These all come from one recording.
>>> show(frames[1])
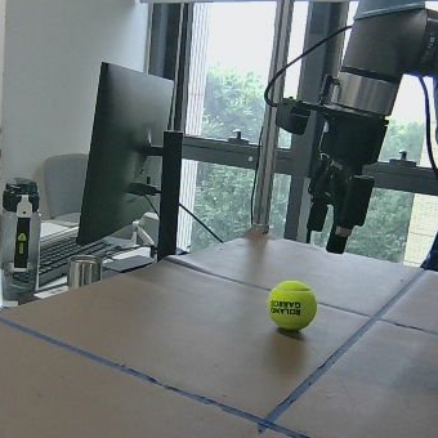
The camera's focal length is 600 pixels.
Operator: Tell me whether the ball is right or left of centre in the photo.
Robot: right
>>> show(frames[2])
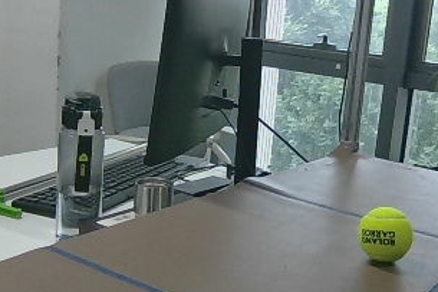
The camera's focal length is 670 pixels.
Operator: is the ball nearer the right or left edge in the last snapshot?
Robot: right
